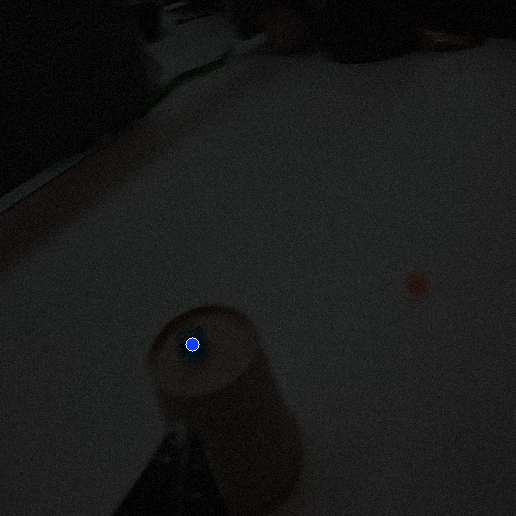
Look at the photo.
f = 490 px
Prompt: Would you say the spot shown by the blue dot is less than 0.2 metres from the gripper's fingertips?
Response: Yep

